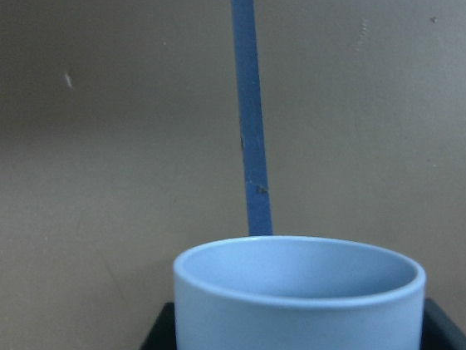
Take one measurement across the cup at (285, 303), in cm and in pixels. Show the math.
True size ≈ 8.6 cm
Opposite edges: (174, 303), (424, 303)
Apparent size = 424 − 174 = 250 px
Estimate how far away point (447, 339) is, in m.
0.12
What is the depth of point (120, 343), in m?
0.16
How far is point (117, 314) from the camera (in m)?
0.16
